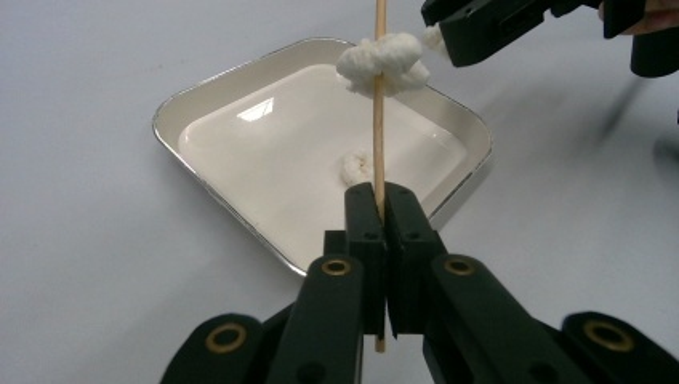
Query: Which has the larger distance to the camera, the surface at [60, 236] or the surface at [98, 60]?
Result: the surface at [98, 60]
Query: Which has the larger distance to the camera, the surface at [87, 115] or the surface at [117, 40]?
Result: the surface at [117, 40]
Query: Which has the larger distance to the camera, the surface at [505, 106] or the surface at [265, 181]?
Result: the surface at [505, 106]
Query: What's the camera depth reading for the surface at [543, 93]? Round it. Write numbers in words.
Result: twenty-seven centimetres
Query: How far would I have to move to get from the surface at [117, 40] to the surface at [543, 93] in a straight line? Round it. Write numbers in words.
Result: thirty-three centimetres
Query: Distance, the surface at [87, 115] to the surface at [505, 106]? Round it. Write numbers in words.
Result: twenty-eight centimetres
